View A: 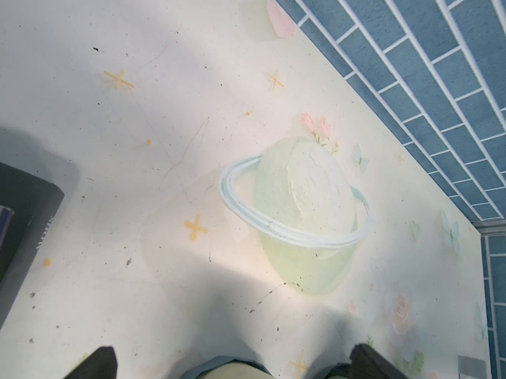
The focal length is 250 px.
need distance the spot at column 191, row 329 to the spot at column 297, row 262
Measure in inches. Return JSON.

{"value_in": 5.6}

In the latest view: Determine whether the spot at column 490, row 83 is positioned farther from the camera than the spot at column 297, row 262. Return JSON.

{"value": true}

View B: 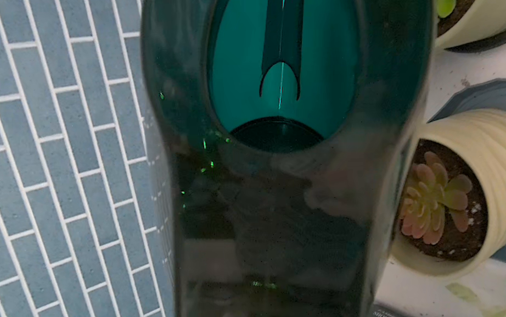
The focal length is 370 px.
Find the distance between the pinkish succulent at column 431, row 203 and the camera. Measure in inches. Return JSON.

{"value_in": 10.7}

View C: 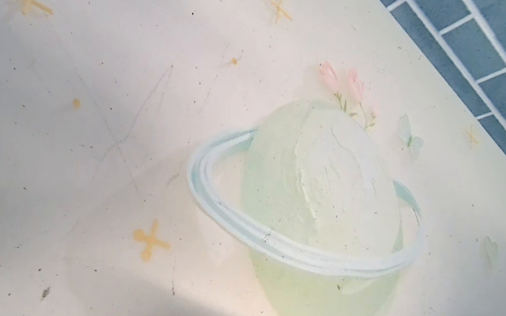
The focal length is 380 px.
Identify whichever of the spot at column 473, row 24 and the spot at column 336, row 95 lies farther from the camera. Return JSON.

{"value": "spot at column 473, row 24"}

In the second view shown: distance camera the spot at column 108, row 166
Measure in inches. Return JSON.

{"value_in": 23.9}

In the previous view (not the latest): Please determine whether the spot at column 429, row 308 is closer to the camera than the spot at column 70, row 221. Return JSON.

{"value": true}

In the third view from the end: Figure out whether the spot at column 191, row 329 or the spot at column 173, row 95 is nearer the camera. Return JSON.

{"value": "spot at column 191, row 329"}

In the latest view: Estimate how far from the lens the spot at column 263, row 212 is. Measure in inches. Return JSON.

{"value_in": 10.8}

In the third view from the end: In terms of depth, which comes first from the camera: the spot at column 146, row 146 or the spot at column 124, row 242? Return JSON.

{"value": "spot at column 124, row 242"}

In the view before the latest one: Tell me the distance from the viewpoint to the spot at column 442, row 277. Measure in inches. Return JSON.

{"value_in": 10.4}

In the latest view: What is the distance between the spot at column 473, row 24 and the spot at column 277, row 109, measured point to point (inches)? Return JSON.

{"value_in": 11.5}

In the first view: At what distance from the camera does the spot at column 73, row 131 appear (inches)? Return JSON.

{"value_in": 7.1}

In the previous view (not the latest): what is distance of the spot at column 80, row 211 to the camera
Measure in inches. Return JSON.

{"value_in": 23.0}

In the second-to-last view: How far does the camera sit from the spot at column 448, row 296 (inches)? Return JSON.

{"value_in": 14.6}

